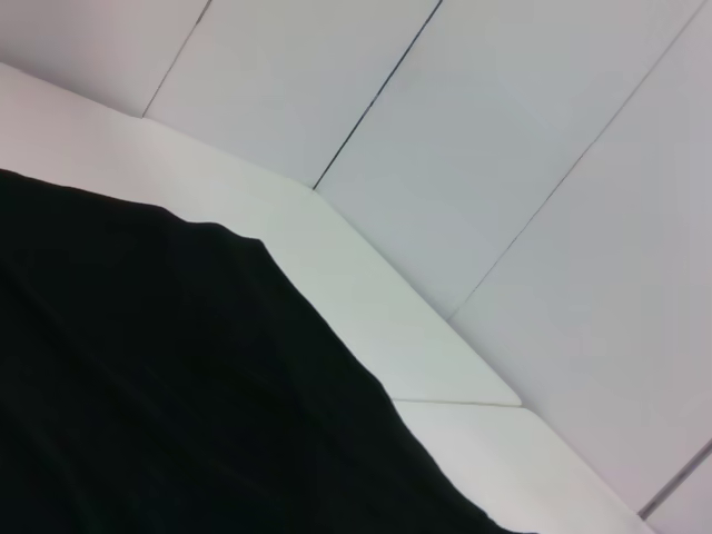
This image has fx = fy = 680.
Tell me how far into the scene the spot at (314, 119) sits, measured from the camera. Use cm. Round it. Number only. 117
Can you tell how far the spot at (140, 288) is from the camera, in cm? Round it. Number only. 56
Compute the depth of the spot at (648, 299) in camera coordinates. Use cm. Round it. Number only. 91
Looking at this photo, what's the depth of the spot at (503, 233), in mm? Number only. 1048
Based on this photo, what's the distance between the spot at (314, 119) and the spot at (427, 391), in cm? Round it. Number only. 57
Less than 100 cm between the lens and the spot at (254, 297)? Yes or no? yes
